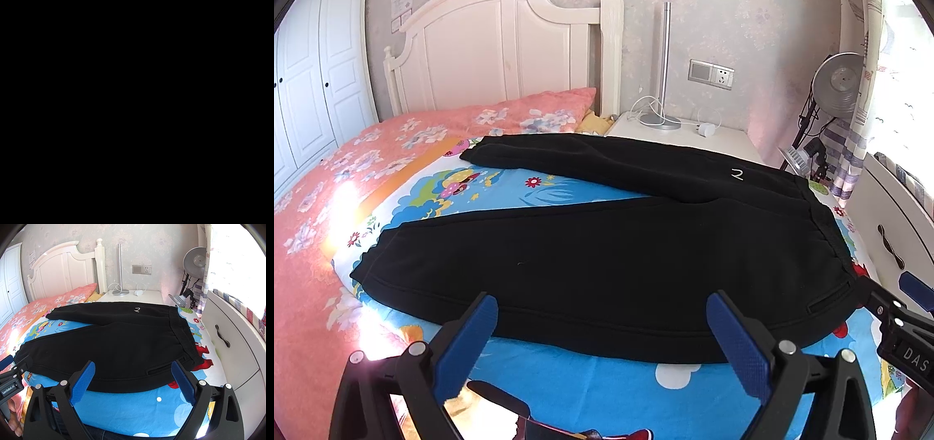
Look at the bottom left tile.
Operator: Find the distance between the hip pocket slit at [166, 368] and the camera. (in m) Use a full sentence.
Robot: The distance from the camera to the hip pocket slit at [166, 368] is 0.256 m.
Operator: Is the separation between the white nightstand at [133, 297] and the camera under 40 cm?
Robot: no
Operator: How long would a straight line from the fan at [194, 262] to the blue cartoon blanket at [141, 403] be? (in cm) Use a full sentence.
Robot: The real-world distance between the fan at [194, 262] and the blue cartoon blanket at [141, 403] is approximately 85.3 cm.
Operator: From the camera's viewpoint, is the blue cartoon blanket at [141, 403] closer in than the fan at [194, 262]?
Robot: yes
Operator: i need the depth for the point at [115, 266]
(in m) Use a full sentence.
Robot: The estimated depth of the point at [115, 266] from the camera is 0.809 m.
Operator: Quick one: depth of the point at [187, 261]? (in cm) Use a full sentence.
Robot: Seen from the camera, the point at [187, 261] lies at a depth of 49.9 cm.
